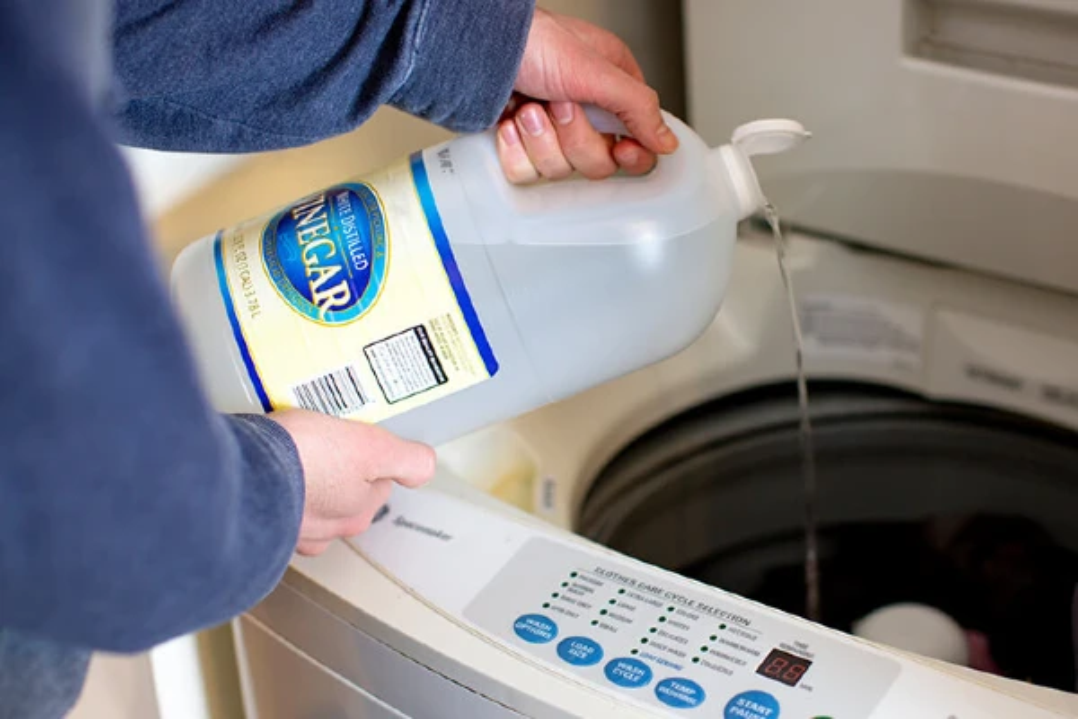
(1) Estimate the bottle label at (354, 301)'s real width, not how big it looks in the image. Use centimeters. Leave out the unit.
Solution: 12.6
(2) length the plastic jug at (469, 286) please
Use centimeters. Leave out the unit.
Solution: 29.0
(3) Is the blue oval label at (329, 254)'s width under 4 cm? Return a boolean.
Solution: false
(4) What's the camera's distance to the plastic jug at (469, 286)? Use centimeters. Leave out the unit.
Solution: 106.2
